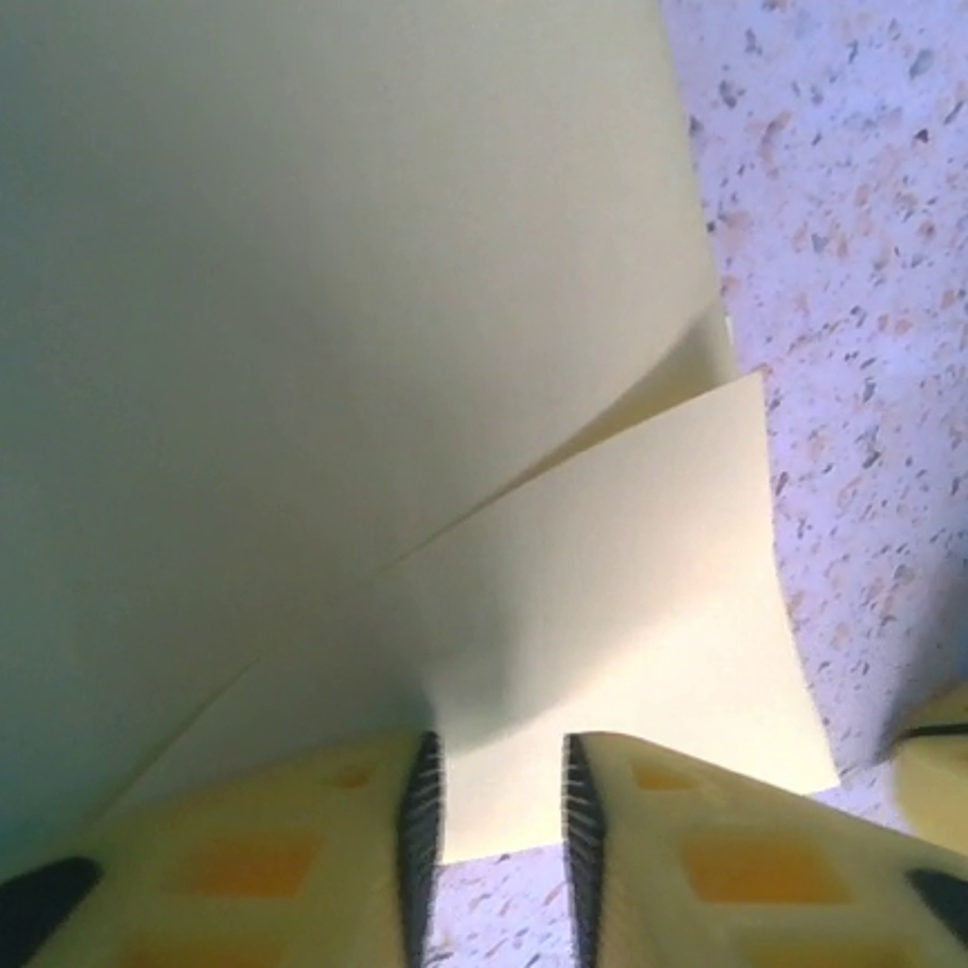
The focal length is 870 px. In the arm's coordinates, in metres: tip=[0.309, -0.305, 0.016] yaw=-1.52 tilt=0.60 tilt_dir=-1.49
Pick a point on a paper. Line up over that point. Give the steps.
Paper: pixel (606, 598)
Going straight down, the gripper lands at: (475, 740)
Gap right in the picture ≈ 0.018 m
Gap up in the picture ≈ 0.012 m
Picture right, in the arm's axes = (cos(yaw), sin(yaw)) = (cos(-1.52), sin(-1.52)) = (0.051, -0.999)
Picture up, in the arm's axes = (-sin(yaw), cos(yaw)) = (0.999, 0.051)
Move = gap right × picture right + gap up × picture up = 0.018 × (0.051, -0.999) + 0.012 × (0.999, 0.051) = (0.013, -0.017) m
Target = tip + move = (0.309, -0.305) + (0.013, -0.017) = (0.322, -0.322) m
Distance to move = √(0.013² + (-0.017)²) = 0.021 m
Already lined up (within 0.02 m)? 0.021 ≥ 0.02, so no
